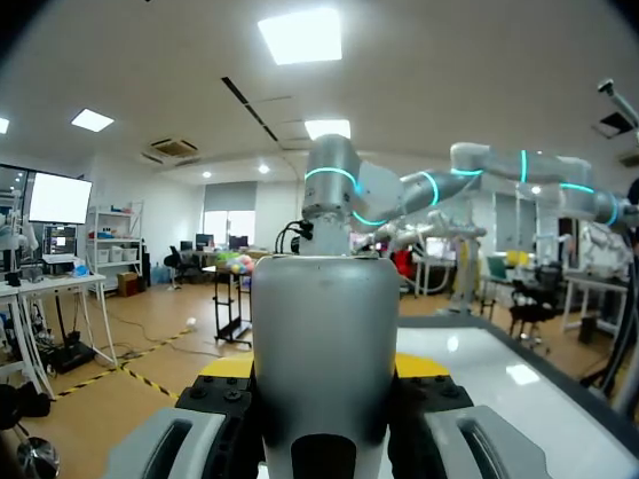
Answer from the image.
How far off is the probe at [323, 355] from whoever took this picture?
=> 67 mm
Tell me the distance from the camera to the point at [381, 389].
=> 71 mm
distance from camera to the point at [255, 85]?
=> 2111 mm
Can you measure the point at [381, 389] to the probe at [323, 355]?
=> 27 mm
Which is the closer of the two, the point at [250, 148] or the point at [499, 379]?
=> The point at [499, 379]
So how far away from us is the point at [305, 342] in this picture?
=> 68 mm
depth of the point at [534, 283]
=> 1534 mm
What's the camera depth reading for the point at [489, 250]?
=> 4116 mm
